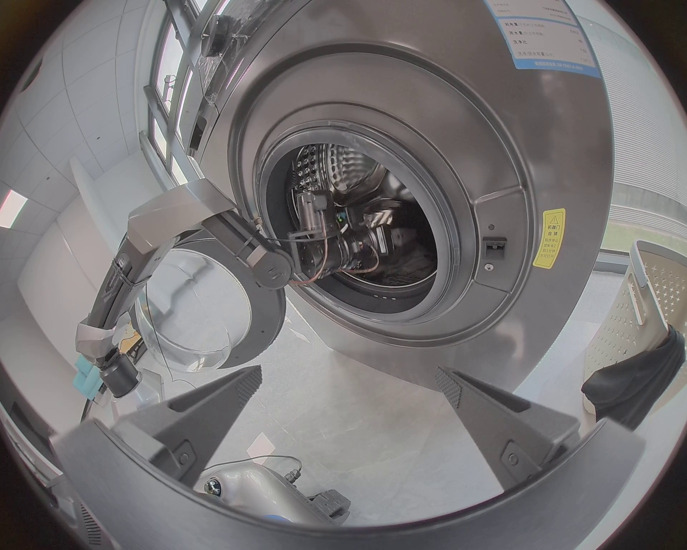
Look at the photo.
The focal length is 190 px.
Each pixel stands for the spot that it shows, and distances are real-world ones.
* **Euclidean distance point (439,206) to point (203,419):** 20 centimeters
* **point (281,387) vs point (185,314) nearer camera:** point (185,314)
* **point (351,375) depth (from camera):** 53 centimeters
* **farther from lens, point (203,419) or point (439,206):** point (439,206)
